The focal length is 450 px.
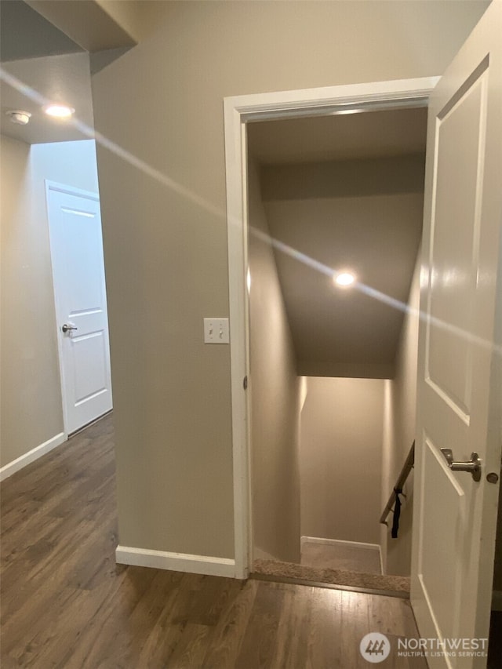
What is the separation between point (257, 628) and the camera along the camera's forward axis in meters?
1.80

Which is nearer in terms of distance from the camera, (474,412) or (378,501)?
(474,412)

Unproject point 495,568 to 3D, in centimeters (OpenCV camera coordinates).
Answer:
(96, 92, 176)

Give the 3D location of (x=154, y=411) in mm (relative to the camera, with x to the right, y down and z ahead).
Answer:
(-443, 352, 2062)

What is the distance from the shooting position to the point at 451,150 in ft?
4.48

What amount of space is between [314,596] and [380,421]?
11.7ft

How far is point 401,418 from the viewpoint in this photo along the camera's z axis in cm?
365

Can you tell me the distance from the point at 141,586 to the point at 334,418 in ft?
12.4

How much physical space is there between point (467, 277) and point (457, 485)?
59cm

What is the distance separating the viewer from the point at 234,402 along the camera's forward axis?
1961 mm

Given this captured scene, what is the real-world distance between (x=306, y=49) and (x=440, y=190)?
29.9 inches

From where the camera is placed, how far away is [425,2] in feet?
5.23

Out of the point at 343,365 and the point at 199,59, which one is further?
the point at 343,365

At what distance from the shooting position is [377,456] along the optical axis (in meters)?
5.40

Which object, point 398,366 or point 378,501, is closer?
point 398,366

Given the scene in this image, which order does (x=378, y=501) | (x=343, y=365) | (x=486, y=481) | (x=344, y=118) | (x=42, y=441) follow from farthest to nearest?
(x=378, y=501)
(x=343, y=365)
(x=42, y=441)
(x=344, y=118)
(x=486, y=481)

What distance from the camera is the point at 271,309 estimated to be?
3.23m

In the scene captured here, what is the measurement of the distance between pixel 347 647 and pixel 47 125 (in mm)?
3194

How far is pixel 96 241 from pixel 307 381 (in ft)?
9.19

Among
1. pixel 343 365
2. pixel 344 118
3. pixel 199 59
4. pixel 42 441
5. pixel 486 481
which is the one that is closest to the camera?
pixel 486 481

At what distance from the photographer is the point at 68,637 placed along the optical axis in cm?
177

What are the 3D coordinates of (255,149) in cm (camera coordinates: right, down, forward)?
(2, -105, 254)

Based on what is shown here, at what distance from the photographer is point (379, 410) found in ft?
17.4
